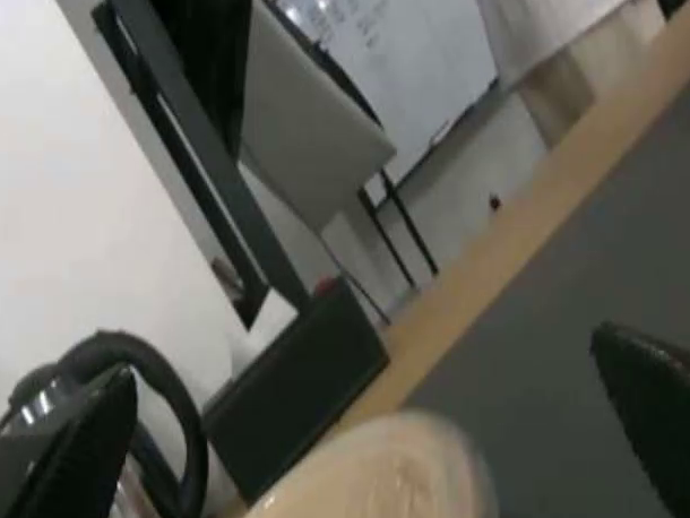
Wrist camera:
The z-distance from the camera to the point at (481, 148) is 3.0 m.
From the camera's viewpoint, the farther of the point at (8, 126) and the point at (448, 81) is the point at (448, 81).
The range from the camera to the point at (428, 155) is 2.9 m.
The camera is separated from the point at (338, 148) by 1.9 m.
